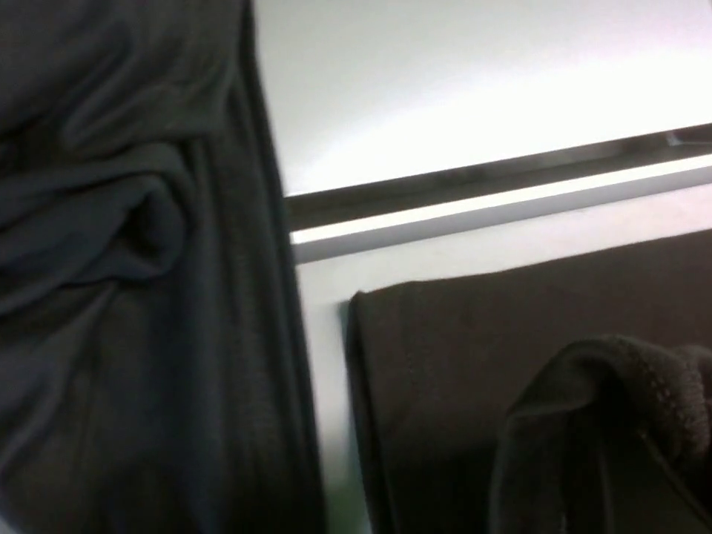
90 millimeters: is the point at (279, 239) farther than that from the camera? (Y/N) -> Y
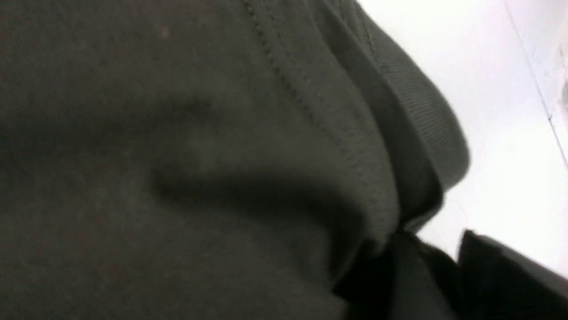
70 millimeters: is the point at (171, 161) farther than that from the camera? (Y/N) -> Y
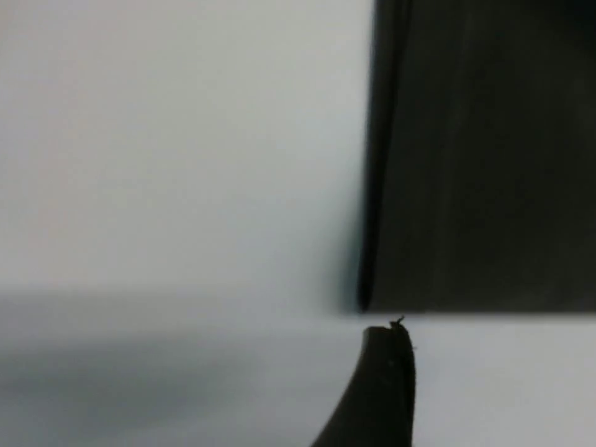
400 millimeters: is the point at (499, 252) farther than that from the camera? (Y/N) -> N
